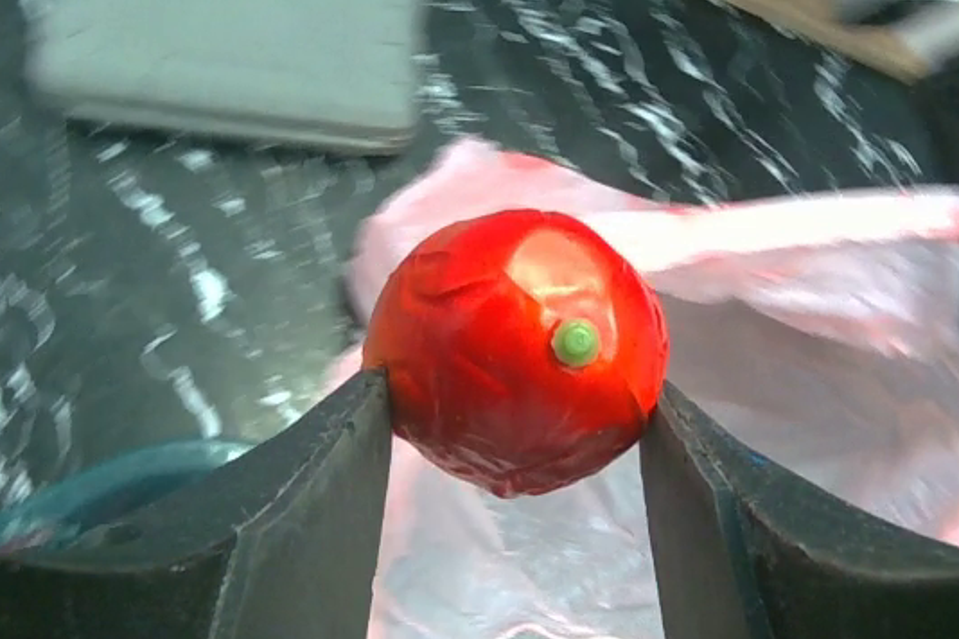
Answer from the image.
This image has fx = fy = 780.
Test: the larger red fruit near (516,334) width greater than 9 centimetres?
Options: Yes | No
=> No
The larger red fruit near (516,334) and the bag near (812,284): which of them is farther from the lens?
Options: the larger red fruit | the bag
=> the bag
